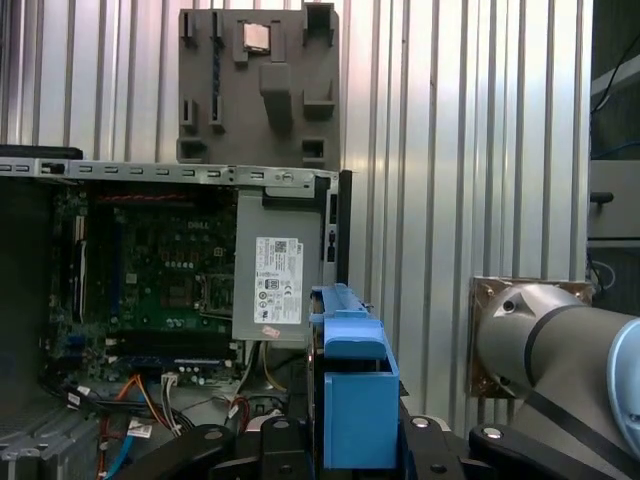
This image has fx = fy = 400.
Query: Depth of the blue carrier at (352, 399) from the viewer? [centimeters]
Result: 10.8 centimeters
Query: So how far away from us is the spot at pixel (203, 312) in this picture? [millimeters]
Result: 492 millimeters
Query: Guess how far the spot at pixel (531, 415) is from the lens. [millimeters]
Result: 401 millimeters
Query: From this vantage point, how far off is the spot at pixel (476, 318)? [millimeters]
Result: 520 millimeters
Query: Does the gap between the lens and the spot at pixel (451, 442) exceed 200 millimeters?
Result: no
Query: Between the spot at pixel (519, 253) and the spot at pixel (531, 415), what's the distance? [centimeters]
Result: 21.6 centimeters
